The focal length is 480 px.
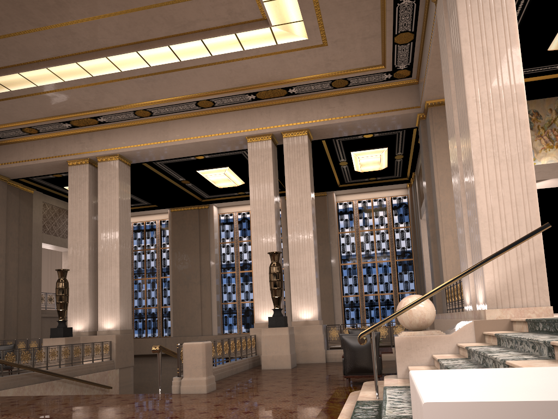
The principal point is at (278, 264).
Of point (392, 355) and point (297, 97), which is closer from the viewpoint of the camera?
point (392, 355)

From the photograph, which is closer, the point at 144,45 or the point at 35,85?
the point at 144,45

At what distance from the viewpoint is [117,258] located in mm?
14171

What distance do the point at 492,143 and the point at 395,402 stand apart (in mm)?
3645

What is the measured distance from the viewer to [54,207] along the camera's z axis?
18803mm

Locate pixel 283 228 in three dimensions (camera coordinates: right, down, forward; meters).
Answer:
(0.17, -1.53, 20.19)

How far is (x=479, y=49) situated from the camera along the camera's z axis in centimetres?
616

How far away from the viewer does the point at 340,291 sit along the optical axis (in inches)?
763

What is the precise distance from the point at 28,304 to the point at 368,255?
1299 cm

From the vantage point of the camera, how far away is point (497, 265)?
5839 millimetres

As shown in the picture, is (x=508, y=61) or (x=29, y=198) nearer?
(x=508, y=61)

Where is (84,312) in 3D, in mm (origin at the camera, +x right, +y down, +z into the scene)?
(-5748, 1425, 14206)

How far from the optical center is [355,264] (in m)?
20.0

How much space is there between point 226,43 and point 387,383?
336 inches

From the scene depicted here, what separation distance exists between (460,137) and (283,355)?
6381 mm

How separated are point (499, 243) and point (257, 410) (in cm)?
360

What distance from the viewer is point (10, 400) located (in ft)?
26.2

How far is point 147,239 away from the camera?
2215 centimetres

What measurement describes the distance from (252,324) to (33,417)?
574 inches

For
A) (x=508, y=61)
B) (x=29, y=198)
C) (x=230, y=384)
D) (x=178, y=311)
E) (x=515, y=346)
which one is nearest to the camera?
(x=515, y=346)

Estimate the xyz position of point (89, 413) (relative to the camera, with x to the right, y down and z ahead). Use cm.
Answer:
(-246, 194, 625)

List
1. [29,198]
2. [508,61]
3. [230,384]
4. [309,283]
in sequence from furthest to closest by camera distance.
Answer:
[29,198]
[309,283]
[230,384]
[508,61]

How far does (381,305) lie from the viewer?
769 inches
